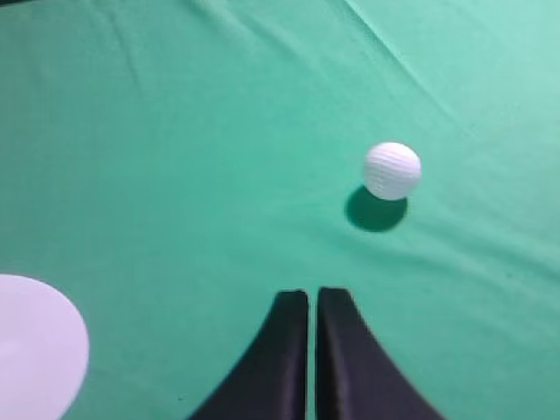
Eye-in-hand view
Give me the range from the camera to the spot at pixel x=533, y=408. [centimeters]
Around 30.0 cm.
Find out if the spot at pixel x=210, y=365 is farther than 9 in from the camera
Yes.
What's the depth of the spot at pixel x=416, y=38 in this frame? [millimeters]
Around 494 mm.
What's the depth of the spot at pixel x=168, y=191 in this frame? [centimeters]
Around 39.8 cm.
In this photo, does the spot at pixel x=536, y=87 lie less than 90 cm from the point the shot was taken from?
Yes.
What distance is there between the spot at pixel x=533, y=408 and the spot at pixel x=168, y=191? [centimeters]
Around 24.8 cm.
